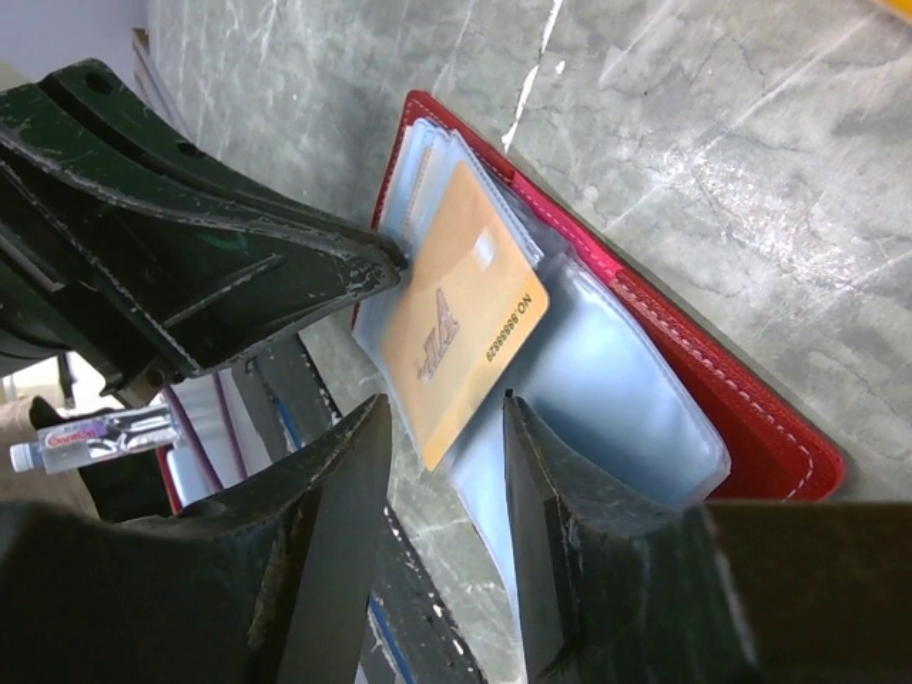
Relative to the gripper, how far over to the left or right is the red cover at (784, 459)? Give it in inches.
right: 2.5

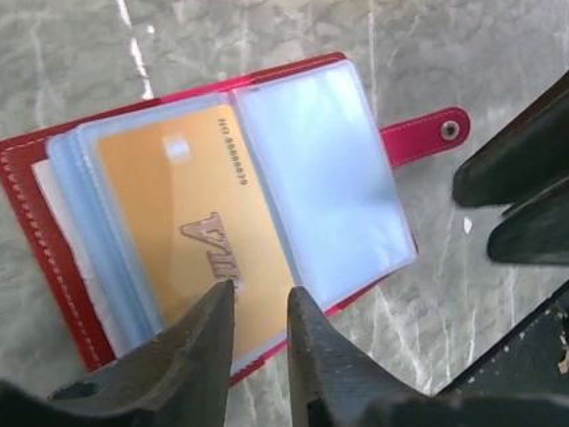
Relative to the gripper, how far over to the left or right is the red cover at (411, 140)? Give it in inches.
right: 2.7

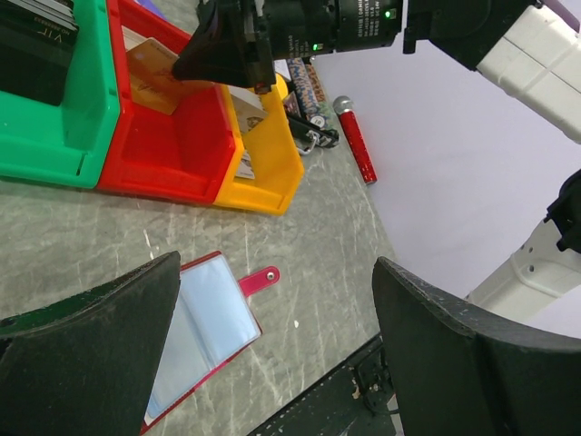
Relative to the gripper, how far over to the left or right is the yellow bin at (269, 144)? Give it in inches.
left: 1.0

